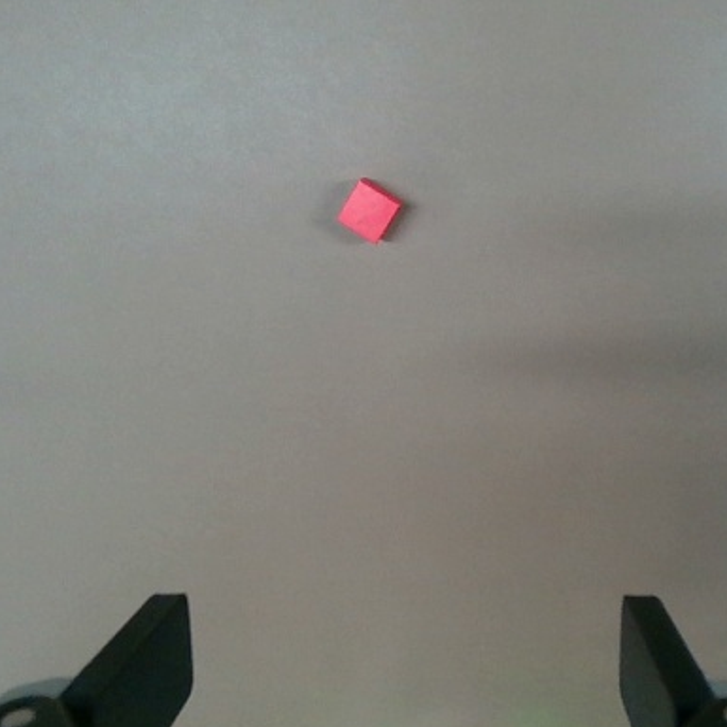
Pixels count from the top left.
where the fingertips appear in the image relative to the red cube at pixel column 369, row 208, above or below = Below.
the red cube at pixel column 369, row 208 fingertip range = 0.420 m.
